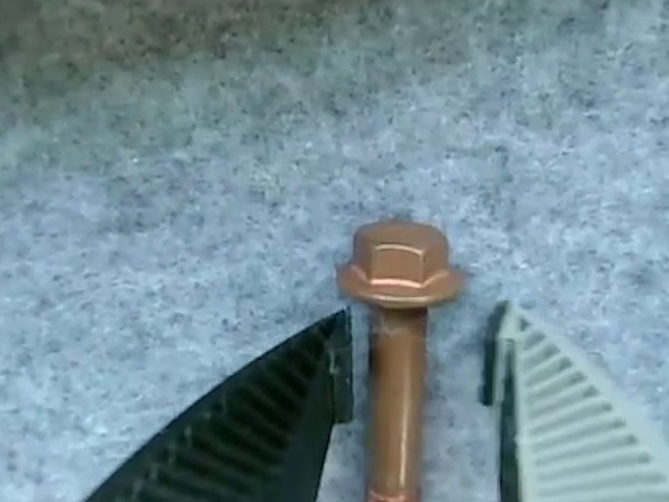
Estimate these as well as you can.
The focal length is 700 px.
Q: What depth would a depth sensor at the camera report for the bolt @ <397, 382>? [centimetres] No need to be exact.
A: 11 cm
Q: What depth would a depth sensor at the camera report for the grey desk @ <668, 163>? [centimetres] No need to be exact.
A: 11 cm
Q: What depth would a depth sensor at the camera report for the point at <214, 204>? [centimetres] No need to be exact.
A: 12 cm
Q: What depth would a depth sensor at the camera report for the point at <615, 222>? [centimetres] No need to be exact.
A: 12 cm
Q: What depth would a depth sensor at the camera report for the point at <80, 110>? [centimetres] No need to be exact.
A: 12 cm
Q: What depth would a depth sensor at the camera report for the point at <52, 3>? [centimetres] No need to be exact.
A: 11 cm
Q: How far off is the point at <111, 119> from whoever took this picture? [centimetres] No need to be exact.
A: 12 cm
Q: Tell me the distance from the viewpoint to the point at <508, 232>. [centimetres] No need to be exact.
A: 12 cm
